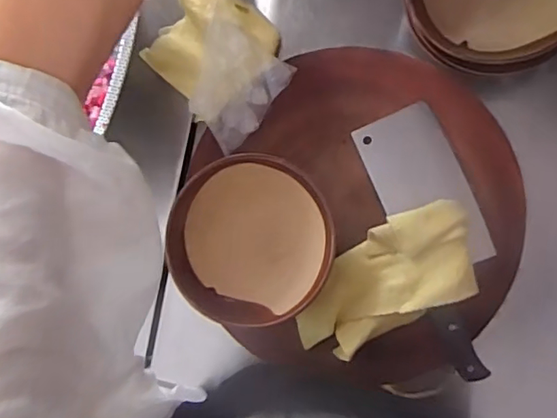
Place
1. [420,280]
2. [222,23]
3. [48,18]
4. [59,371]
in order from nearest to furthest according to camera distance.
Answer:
[59,371]
[48,18]
[420,280]
[222,23]

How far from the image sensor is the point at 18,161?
25.9 cm

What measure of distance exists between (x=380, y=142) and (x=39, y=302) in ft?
1.54

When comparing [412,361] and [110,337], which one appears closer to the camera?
[110,337]

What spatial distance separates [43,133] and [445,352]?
1.599 ft

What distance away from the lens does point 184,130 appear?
0.72 m

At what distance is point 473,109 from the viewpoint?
617 millimetres

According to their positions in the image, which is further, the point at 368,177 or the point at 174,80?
the point at 174,80

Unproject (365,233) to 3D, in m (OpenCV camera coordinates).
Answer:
(0.101, 0.028, 0.622)

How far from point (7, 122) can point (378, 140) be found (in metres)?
0.45

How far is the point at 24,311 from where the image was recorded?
21.6cm

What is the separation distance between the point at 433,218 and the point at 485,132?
0.402 feet

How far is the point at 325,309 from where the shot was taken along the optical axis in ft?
2.03

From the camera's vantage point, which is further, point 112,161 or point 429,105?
point 429,105

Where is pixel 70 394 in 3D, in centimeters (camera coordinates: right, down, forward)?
(-9.3, 8.3, 23.9)

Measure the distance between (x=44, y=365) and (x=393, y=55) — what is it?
524 mm

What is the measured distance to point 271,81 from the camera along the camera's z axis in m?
0.64

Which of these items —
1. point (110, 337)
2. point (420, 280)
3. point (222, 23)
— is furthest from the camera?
point (222, 23)

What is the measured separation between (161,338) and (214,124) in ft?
0.96

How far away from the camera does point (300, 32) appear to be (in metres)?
0.69

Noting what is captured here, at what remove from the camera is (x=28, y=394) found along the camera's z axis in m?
0.21

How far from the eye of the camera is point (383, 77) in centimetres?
62.3

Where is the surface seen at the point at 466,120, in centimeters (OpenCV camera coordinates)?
(21.3, -10.1, 61.0)
